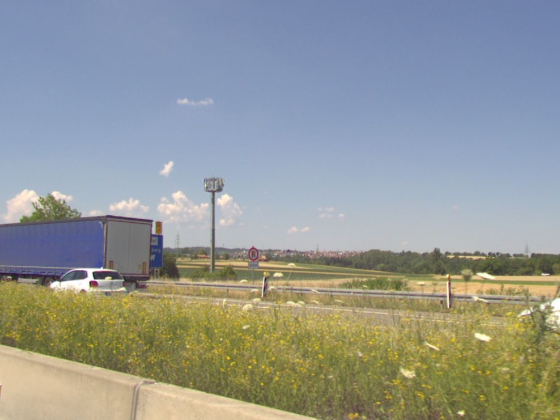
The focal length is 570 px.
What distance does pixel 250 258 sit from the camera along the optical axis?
31.4 metres

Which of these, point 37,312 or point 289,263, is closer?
point 289,263

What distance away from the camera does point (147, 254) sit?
2708 cm

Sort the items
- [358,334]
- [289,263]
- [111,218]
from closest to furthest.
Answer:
[289,263]
[358,334]
[111,218]

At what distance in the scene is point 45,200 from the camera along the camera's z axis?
56.2 meters

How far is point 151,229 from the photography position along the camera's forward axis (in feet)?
89.5

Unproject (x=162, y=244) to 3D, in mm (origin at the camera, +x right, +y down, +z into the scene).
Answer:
(-5764, 1678, 27838)

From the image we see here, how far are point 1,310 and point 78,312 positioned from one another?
1032 millimetres

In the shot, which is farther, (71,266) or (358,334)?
(71,266)

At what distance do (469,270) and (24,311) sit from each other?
5.32 m

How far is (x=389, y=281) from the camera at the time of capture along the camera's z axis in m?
29.1

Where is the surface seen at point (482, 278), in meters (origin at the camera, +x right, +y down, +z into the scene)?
(0.84, 0.28, 2.32)

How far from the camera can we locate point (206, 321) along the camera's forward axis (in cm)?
1660

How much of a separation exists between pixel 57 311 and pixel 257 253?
24754 mm

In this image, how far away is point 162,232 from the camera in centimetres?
2790

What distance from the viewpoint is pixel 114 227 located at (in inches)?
1031

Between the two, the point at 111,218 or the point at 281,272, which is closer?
the point at 281,272

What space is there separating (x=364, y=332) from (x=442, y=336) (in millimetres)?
1879

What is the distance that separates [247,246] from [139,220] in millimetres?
6685

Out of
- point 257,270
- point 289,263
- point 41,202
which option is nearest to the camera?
point 289,263

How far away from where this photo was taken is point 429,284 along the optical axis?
13.4ft

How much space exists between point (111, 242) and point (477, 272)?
25514 mm

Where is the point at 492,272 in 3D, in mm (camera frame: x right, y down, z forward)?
(824, 238, 2162)
